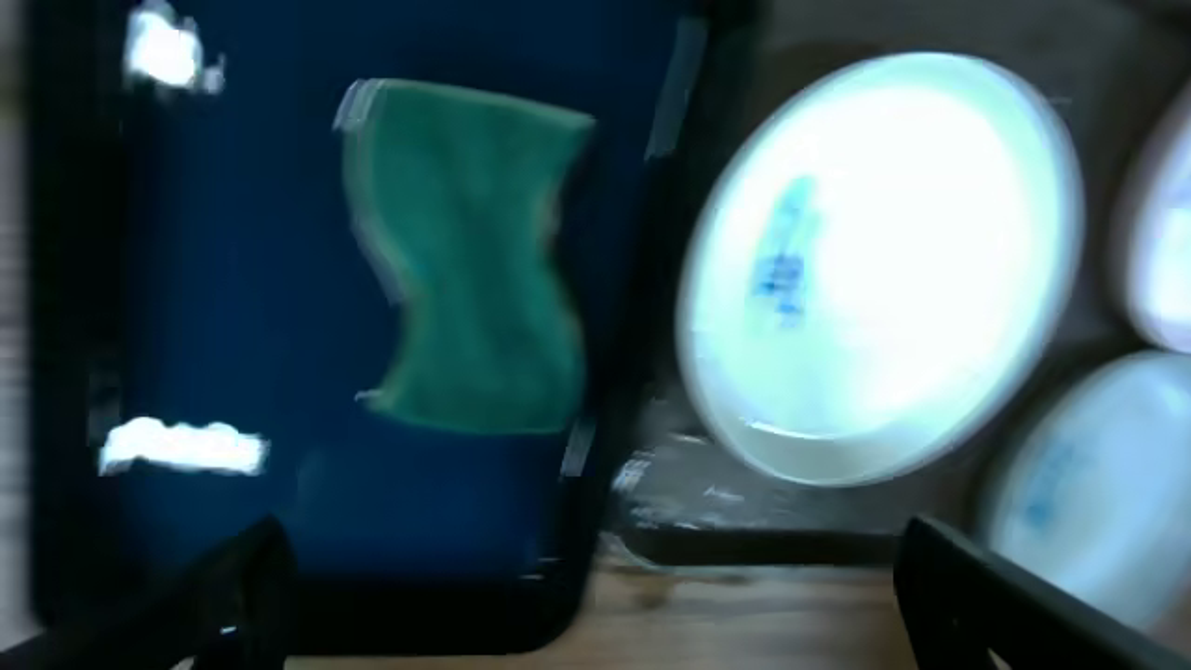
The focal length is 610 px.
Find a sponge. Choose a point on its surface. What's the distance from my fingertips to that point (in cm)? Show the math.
Where the fingertips would meet: pixel (590, 550), depth ≈ 9.5 cm
Sponge: pixel (460, 155), depth ≈ 18.3 cm
Ahead = object depth - fingertip depth = 18.3 - 9.5 = 8.8 cm
Right of the fingertips ≈ -4.0 cm
Down from the fingertips ≈ -8.9 cm
Straight-line distance = sqrt(ahead^2 + right^2 + down^2) = sqrt(8.8^2 + (-4.0)^2 + (-8.9)^2) = 13.1 cm
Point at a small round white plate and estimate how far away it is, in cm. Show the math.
Position in the image: (879, 272)
Edges: (775, 476), (982, 61)
Size in pixels = sqrt((982 - 775)^2 + (476 - 61)^2) = 464 px
Actual size ≈ 18.7 cm
Distance = focal length * actual size / size in pixels = 610 * 18.7 / 464 = 24.6 cm
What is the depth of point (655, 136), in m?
0.22
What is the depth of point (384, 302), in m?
0.22
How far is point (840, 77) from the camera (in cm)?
21.3
